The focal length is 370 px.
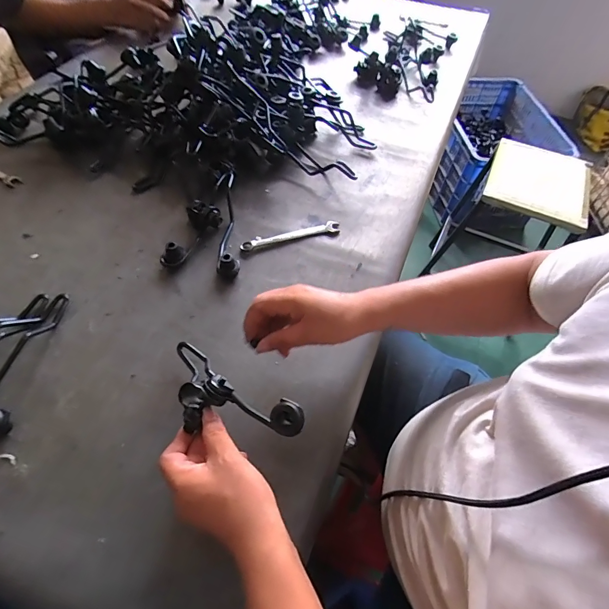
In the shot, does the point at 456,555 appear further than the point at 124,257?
No

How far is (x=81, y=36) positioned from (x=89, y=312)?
913mm

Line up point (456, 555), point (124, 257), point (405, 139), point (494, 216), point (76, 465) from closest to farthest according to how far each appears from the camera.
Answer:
point (456, 555), point (76, 465), point (124, 257), point (405, 139), point (494, 216)

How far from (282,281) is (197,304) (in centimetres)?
12.7

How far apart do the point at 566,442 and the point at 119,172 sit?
2.529 feet

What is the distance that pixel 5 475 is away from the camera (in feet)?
1.309

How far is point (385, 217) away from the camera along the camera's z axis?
2.083ft

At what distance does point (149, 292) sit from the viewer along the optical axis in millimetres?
537

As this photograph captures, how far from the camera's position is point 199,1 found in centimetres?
113.0

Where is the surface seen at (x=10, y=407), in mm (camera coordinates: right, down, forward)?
(-350, 122, 438)

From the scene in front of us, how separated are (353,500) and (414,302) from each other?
1.873 ft

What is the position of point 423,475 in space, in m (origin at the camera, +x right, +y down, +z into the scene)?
(0.120, 0.172, 0.369)

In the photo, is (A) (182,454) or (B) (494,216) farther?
(B) (494,216)

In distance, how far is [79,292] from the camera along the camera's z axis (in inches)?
20.78

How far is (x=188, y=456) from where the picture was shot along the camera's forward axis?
0.369 meters

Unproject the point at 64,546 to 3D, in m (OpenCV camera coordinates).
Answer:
(-0.238, 0.239, 0.363)

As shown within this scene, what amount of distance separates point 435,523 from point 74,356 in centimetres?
46.3

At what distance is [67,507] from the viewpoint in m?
0.385

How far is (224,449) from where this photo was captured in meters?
0.347

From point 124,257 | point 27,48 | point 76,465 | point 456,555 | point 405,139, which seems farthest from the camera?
point 27,48

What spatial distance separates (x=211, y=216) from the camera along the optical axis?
0.585 metres

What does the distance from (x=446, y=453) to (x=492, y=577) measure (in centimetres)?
11.0

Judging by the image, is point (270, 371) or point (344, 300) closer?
point (344, 300)
